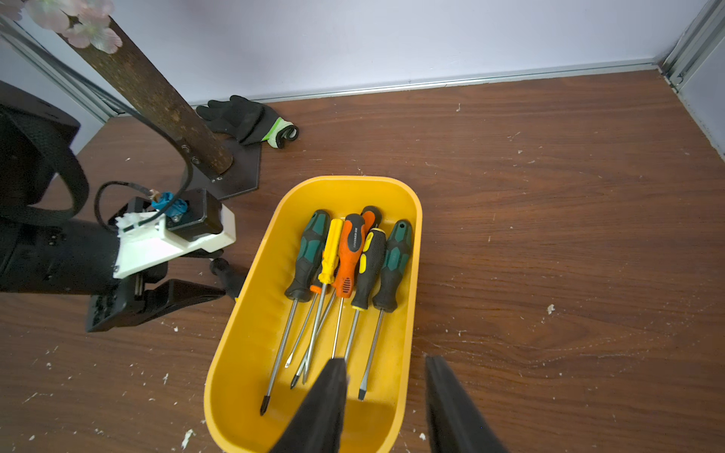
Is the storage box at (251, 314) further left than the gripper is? yes
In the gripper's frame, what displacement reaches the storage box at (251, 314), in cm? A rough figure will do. left: 12, down: 10, forward: 13
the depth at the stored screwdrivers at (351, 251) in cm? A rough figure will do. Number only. 28
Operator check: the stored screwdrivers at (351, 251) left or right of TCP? left
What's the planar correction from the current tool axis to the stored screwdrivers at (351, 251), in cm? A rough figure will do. left: 3, down: 6
